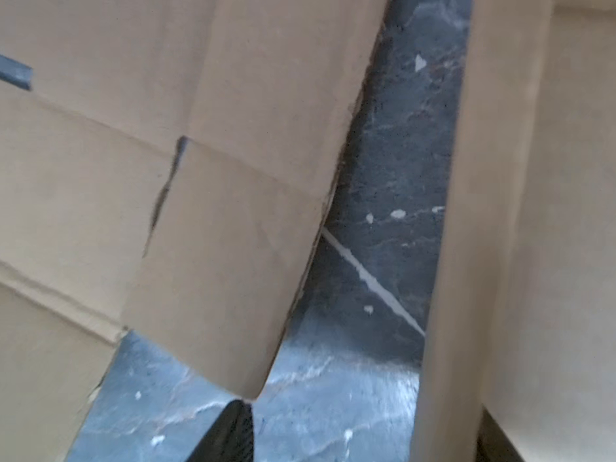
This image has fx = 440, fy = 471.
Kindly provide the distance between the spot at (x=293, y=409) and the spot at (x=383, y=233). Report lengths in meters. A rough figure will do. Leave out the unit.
0.05
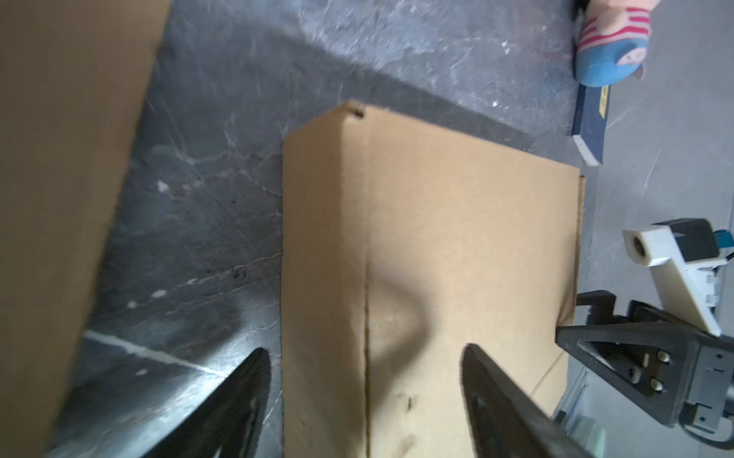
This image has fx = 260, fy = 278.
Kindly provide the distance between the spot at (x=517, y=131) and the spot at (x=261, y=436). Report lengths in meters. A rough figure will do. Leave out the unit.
0.31
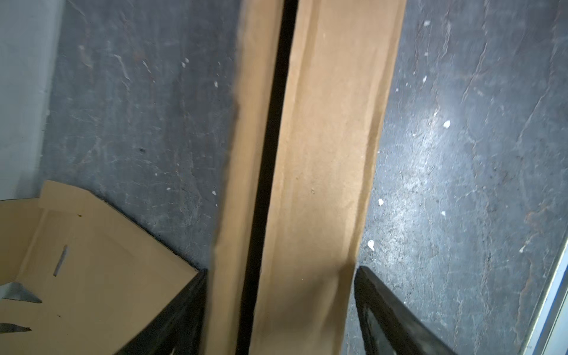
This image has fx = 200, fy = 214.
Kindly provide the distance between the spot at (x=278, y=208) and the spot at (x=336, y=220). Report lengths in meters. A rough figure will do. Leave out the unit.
0.03
